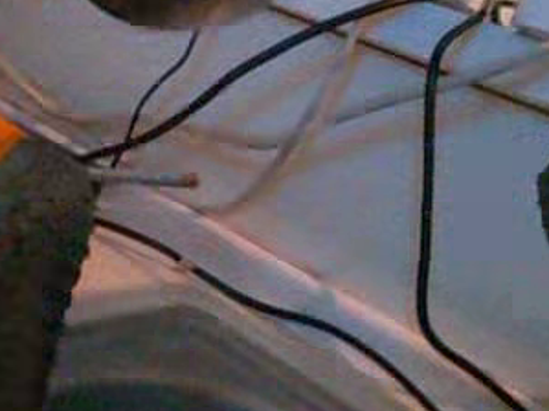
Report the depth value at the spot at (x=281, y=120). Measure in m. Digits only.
0.487
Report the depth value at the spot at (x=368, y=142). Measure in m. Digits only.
0.462
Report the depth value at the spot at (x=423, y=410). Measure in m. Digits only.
0.435
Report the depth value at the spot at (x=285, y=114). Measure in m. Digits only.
0.485
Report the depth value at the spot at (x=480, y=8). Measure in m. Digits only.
0.476
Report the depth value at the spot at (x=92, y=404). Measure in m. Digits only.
0.342
